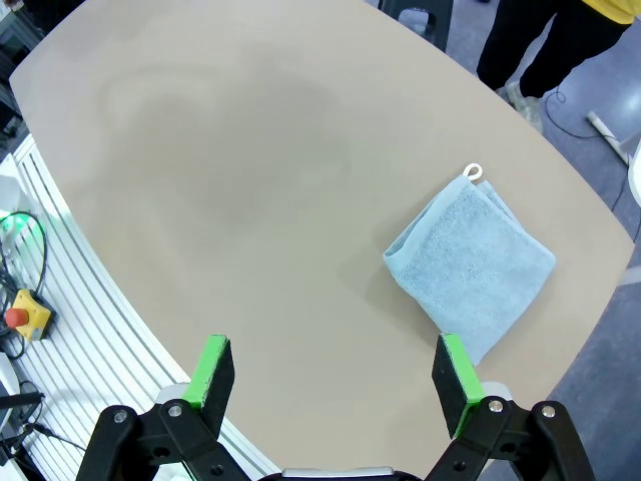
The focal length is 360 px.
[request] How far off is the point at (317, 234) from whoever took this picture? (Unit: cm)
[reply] It's 45.3 centimeters away.
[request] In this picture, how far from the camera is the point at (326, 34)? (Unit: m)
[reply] 0.520 meters or so.
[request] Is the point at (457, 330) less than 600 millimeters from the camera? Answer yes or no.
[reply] Yes
